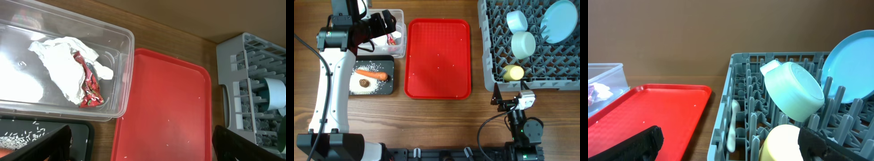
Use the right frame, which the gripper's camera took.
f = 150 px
The distance separating the spoon at (732, 125) from the fingertips is 9.0 inches.
